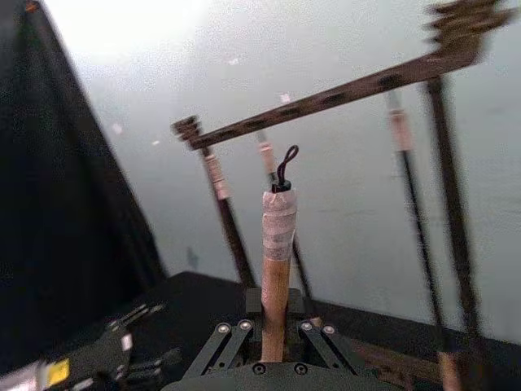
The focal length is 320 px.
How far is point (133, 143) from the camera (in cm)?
86.1
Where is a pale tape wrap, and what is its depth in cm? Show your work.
Location: (216, 175)
Opposite edges: (209, 155), (224, 199)
Apparent size = sqrt((224 - 209)^2 + (199 - 155)^2) = 46 px
Real size ≈ 5.0 cm
Distance from the camera = focal length * real size / apparent size = 320 * 5.0 / 46 = 34.8 cm
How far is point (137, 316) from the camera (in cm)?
43.7
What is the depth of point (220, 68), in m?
0.54
